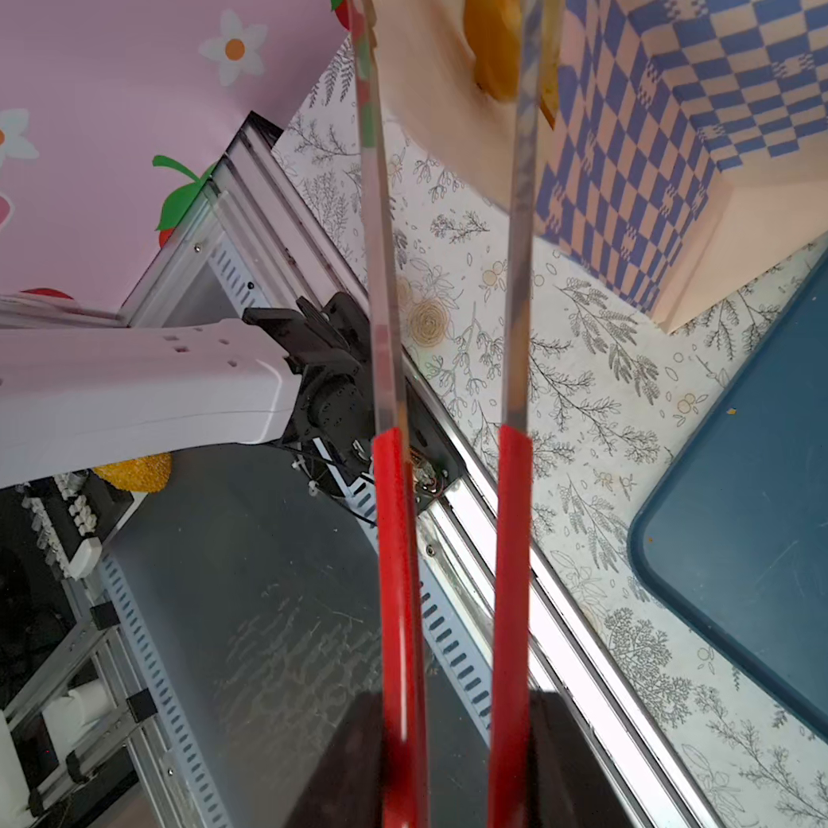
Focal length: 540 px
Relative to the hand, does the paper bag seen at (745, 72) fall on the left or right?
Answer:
Right
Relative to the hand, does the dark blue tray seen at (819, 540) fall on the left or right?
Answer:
Right
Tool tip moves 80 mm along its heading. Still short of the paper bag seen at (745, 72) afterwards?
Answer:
Yes
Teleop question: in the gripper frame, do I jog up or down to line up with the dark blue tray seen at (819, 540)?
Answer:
Down
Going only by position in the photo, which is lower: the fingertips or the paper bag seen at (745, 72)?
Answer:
The fingertips
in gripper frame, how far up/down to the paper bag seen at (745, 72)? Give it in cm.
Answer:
Up 11.0 cm
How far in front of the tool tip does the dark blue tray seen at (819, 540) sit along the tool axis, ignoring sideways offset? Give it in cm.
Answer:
21.3 cm
